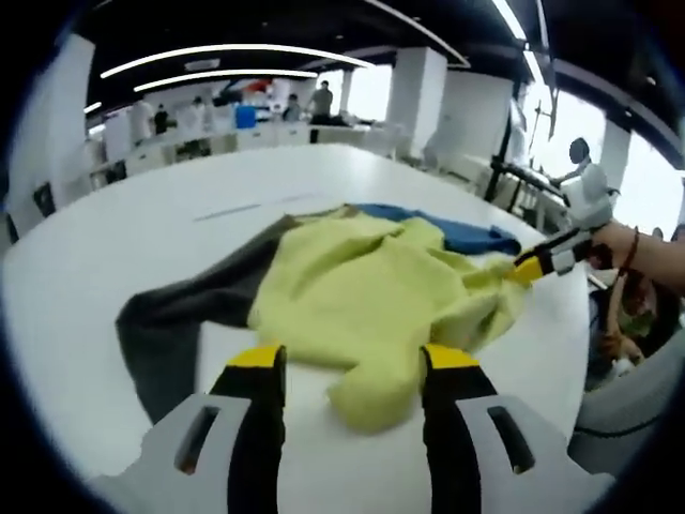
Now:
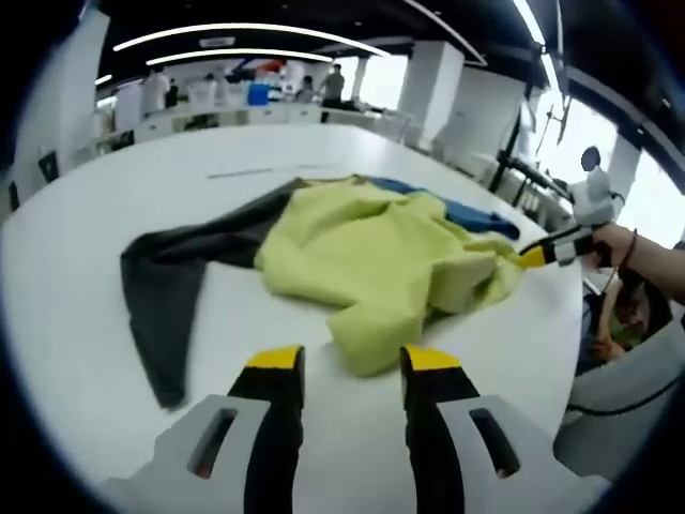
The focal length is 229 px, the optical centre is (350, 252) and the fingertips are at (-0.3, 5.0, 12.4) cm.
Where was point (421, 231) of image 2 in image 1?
[418, 268]
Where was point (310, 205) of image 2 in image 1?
[300, 249]
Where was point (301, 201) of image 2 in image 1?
[290, 246]
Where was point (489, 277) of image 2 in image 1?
[493, 311]
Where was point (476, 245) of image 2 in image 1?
[477, 276]
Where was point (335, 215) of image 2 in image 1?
[327, 259]
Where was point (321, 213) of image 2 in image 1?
[312, 258]
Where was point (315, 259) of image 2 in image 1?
[310, 314]
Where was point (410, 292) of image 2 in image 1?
[411, 346]
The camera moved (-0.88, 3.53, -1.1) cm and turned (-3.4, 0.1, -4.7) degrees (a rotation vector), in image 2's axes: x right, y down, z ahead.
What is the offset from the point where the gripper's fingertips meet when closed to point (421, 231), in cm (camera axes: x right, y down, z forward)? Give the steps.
Match in image 1: (418, 268)
Lens distortion: small
Without the rotation = (418, 268) rotated by (3.4, -0.1, 4.7) degrees = (416, 260)
Parallax in y = 260 - 231 = 29 px
Pixels from centre = 260 - 252 = 8 px
Depth = (focal length * move down - pixels from centre * move ahead) / parallax = (229 * 3.53 - 8 * (-1.1)) / 29 = (808.37 - (-8.8)) / 29 = 817.17 / 29 = 28.2 cm
Right of the camera: about 9.0 cm
Down from the camera: about -2.6 cm
Offset = (right, down, depth) - fingertips = (9.0, -2.6, 28.2) - (-0.3, 5.0, 12.4) = (9.3, -7.6, 15.8) cm
Would the fingertips close on that exact spot? no
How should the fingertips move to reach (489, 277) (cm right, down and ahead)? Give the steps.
Match in image 1: (493, 311)
Lens distortion: too large to triangulate
Depth: about 25.1 cm
Right of the camera: about 17.7 cm
Down from the camera: about 3.3 cm
Offset = (right, down, depth) - fingertips = (17.7, 3.3, 25.1) - (-0.3, 5.0, 12.4) = (18.0, -1.7, 12.7) cm
Would the fingertips close on that exact spot? no
